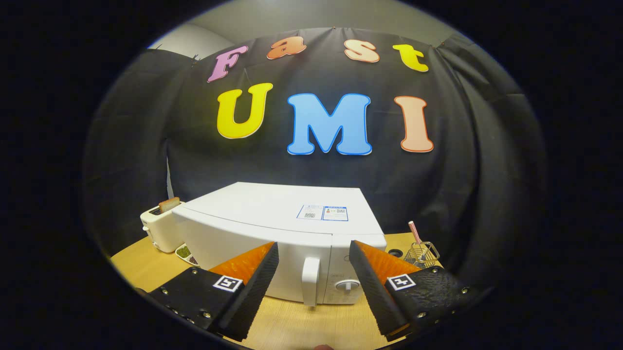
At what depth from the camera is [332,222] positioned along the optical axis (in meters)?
0.237

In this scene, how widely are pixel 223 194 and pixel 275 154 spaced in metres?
0.358

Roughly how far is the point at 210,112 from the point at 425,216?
124.7 centimetres

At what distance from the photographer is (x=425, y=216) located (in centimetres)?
58.8

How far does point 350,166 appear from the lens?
63.0cm

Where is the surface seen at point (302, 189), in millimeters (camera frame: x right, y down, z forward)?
(-37, 25, 424)

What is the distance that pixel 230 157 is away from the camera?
2.280ft

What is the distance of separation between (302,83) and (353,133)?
0.357 meters

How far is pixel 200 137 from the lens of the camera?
0.686 meters

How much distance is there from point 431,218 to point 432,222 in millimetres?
26

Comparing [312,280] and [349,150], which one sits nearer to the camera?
[312,280]

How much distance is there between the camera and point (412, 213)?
611 millimetres

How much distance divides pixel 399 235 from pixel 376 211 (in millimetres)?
161

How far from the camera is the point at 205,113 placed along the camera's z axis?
2.168ft

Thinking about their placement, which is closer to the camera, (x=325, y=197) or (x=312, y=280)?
(x=312, y=280)

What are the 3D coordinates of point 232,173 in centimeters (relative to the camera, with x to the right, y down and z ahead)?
(-40.6, -4.5, 70.8)

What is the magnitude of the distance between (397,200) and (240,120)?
0.838 metres

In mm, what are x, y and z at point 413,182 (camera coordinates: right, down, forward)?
(413, 6, 585)

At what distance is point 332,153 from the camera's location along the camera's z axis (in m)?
0.633

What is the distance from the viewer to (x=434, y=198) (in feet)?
1.834

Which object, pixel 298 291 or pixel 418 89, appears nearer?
pixel 298 291

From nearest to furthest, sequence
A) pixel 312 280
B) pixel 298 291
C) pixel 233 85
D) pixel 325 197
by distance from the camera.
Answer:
pixel 312 280 → pixel 298 291 → pixel 325 197 → pixel 233 85

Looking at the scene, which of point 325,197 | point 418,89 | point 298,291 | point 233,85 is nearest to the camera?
point 298,291
